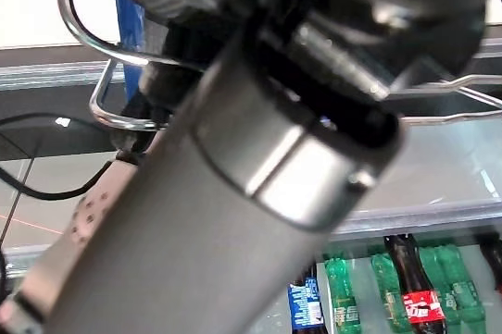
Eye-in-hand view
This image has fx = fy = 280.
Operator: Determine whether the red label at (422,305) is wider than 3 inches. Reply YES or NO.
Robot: NO.
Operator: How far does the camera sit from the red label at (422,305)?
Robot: 47 centimeters.
